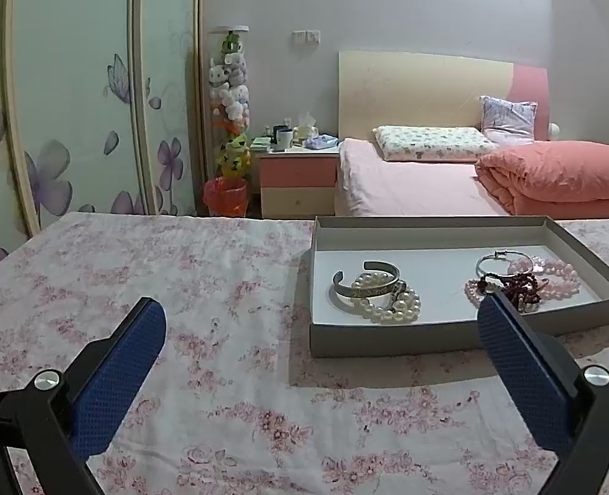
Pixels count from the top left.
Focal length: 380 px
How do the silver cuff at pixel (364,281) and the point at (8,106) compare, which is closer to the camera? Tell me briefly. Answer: the silver cuff at pixel (364,281)
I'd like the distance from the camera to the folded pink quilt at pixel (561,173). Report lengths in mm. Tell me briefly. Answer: It's about 1127 mm away.
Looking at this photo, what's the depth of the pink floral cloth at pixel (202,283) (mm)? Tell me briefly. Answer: Roughly 391 mm.
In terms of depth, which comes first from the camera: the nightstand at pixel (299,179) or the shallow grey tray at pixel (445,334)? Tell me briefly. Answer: The shallow grey tray sits closer.
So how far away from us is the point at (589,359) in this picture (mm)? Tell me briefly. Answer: 251 mm, roughly.
